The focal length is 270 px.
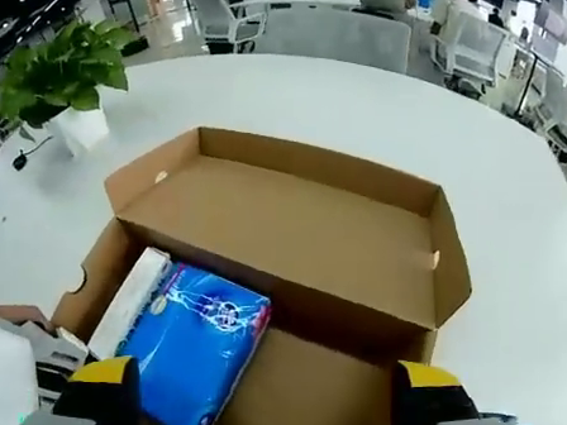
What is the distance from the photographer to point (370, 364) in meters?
0.214

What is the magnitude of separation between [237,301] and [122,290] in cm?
10.8

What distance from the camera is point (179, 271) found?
21.9 cm

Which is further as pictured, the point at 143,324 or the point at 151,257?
the point at 151,257

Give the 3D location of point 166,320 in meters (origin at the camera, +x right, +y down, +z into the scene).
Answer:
(-0.095, 0.087, 0.190)

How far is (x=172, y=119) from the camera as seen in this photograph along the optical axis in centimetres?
50.8

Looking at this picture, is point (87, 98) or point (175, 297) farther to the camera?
point (87, 98)

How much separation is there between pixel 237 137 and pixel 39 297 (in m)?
0.374

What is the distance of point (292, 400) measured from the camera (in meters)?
0.196

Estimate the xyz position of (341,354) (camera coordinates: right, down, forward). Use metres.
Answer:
(0.058, 0.131, 0.222)

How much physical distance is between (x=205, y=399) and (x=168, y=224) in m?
0.149

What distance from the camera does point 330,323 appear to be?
205 mm

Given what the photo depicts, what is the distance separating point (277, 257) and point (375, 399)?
6.40 inches

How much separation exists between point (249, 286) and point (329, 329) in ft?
0.260

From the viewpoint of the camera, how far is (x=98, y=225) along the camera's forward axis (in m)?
0.336

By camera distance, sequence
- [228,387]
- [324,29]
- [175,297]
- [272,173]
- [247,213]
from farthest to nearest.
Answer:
1. [324,29]
2. [272,173]
3. [247,213]
4. [175,297]
5. [228,387]

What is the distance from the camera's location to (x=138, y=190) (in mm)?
249

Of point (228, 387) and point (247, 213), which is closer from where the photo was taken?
point (228, 387)

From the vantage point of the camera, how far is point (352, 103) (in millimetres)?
509

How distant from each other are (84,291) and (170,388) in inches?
4.95

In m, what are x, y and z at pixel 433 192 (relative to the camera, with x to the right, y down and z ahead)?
(0.160, -0.025, 0.253)

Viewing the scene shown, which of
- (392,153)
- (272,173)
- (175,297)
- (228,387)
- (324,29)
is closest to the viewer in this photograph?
(228,387)

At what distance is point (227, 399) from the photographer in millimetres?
176
